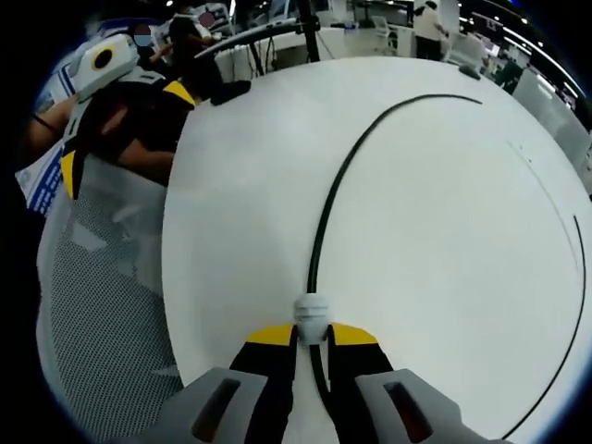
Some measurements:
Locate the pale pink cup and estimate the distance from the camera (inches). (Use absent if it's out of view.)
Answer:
absent
Does this frame include the gland? (yes/no)
Answer:
yes
Give a pixel on a tape measure, and its distance along the optical axis in inches. (Use absent if it's out of view.)
Answer:
absent
